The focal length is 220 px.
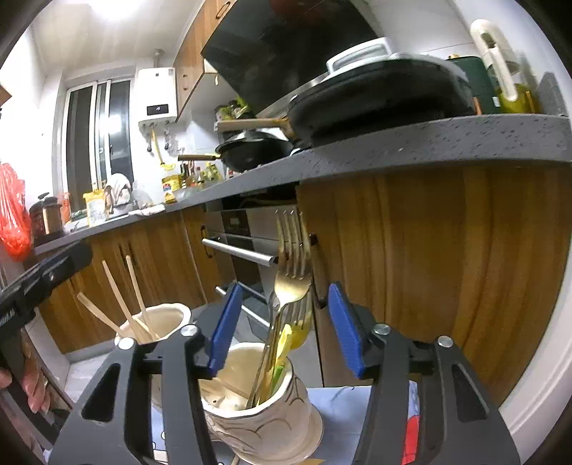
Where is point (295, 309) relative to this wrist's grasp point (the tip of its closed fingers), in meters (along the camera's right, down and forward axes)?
(0.007, 0.016, 0.017)

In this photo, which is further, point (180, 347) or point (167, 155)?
point (167, 155)

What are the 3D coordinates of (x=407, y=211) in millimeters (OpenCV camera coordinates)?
(154, -28, 242)

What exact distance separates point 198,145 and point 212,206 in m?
1.007

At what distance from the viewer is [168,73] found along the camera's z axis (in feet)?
4.453

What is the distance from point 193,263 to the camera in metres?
1.309

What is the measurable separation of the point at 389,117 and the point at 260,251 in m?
0.434

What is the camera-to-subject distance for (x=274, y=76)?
909 millimetres

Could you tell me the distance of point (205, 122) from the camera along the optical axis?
5.127ft

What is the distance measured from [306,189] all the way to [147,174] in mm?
1676

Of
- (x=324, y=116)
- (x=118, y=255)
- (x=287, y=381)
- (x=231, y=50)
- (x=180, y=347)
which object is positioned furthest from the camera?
(x=118, y=255)

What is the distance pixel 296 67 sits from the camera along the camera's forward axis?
2.655 feet

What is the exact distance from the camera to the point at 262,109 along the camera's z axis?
3.785 ft

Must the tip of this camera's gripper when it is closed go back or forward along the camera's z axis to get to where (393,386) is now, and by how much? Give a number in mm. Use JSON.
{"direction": "back", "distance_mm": 82}

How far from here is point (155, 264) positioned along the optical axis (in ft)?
3.798

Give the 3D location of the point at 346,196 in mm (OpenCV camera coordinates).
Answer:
(94, -55, 312)

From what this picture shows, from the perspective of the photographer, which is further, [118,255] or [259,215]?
[118,255]

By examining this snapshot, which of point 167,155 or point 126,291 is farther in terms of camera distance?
point 167,155

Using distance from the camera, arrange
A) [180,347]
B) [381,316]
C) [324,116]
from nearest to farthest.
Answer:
[180,347], [324,116], [381,316]

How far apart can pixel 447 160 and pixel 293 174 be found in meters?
0.238

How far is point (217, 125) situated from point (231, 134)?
1097mm

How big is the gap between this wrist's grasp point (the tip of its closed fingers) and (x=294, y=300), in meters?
0.017

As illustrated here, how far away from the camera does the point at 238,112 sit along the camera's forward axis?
50.16 inches

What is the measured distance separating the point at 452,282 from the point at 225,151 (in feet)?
3.144

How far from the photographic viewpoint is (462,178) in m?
0.173

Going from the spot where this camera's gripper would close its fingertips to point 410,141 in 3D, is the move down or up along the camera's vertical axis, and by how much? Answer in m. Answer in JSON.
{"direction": "up", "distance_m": 0.134}

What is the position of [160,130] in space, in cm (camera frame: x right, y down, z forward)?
(-105.7, -89.4, 152.5)
